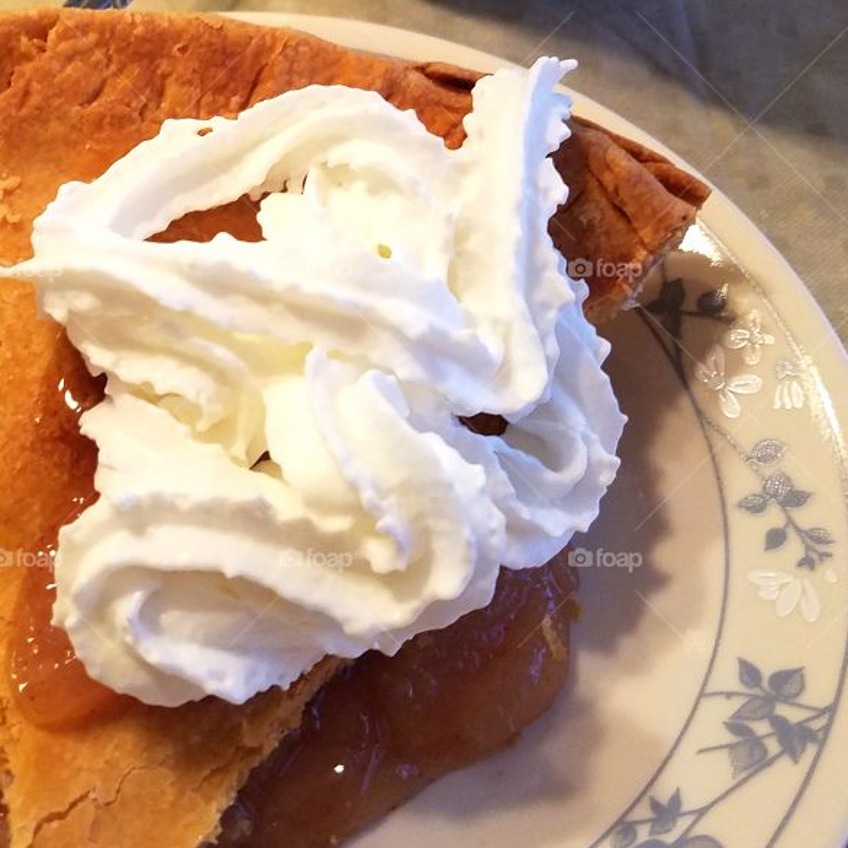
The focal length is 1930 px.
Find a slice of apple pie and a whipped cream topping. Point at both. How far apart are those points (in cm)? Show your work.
Slice of apple pie: pixel (202, 641), depth ~ 22.4 cm
Whipped cream topping: pixel (322, 387), depth ~ 22.6 cm
Offset across the image ~ 3.2 cm
Depth offset = 22.6 - 22.4 = 0.2 cm
Distance = sqrt(offset across the image**2 + depth offset**2) = sqrt(3.2**2 + 0.2**2) = 3.2 cm
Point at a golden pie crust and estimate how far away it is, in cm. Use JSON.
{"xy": [29, 441], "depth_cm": 24.3}
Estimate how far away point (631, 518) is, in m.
0.25
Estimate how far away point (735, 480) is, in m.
0.25
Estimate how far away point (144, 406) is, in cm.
23.4
